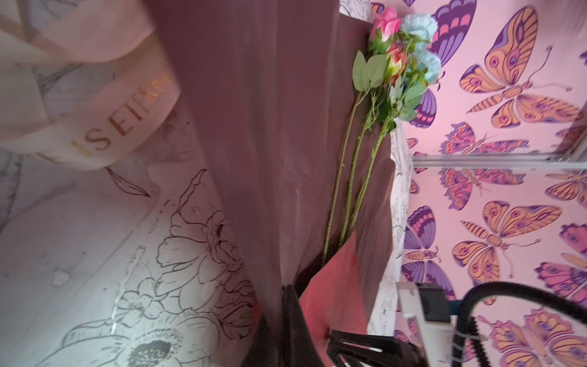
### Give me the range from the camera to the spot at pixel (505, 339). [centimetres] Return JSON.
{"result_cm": 56.2}

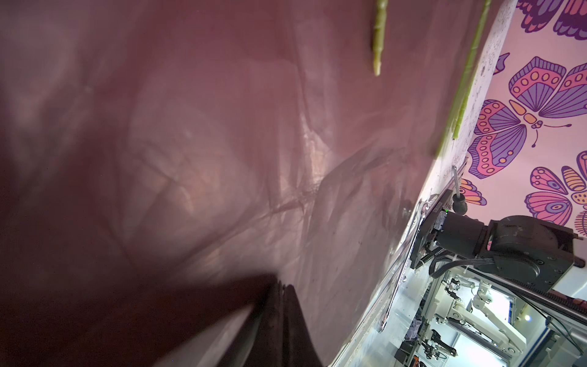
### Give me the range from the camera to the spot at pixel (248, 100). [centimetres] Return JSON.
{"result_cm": 5.5}

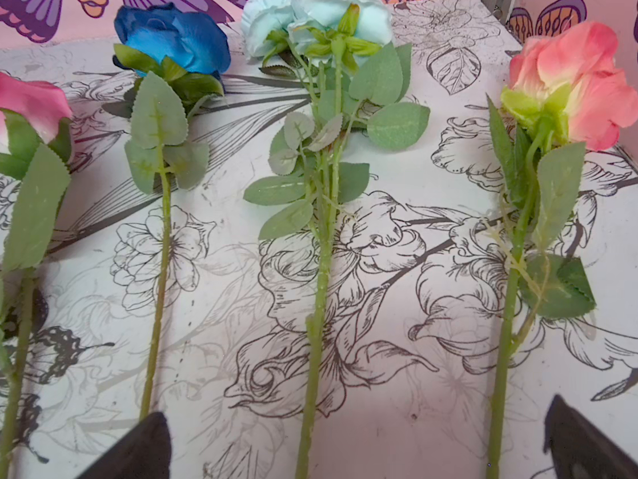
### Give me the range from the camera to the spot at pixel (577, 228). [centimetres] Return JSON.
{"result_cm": 20.8}

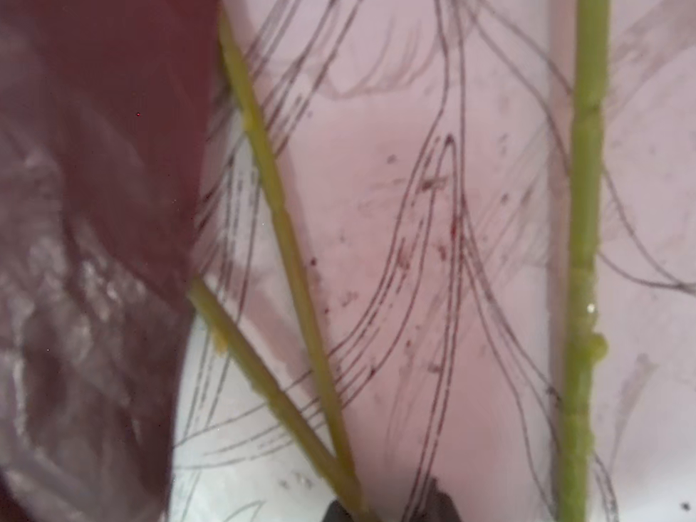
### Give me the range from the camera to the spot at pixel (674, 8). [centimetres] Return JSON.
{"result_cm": 6.9}

